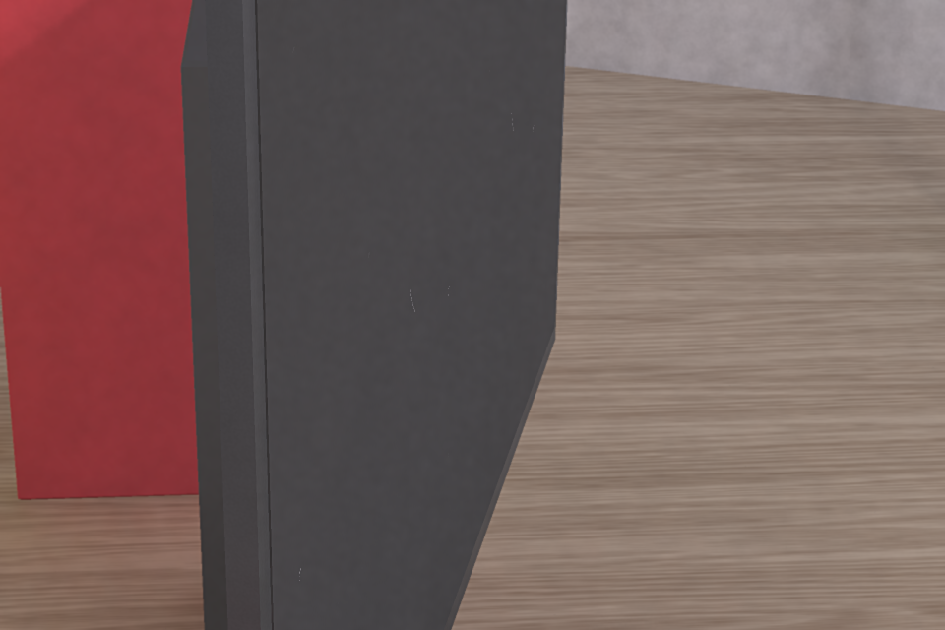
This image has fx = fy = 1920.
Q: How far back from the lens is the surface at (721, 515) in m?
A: 2.40
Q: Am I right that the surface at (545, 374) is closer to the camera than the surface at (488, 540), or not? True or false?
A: False
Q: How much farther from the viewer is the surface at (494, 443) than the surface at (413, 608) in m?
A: 0.16
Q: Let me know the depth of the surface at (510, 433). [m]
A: 0.86
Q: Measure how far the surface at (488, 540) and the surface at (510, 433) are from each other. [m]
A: 1.49
